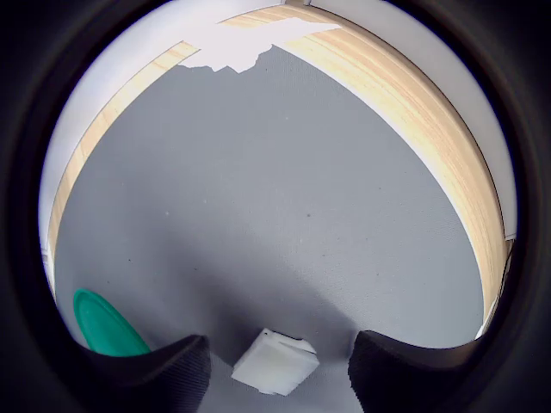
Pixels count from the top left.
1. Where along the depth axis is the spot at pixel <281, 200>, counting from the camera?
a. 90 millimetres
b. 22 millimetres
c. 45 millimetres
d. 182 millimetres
a.
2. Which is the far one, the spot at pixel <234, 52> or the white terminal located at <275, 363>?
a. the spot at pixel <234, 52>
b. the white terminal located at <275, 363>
a.
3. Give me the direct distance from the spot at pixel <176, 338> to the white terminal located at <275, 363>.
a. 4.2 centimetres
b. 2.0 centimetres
a.
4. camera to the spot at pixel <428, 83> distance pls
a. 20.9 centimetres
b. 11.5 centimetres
b.
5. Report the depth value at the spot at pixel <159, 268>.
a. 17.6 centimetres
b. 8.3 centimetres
b.
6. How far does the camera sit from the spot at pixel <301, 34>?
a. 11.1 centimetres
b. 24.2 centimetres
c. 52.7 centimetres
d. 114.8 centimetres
a.
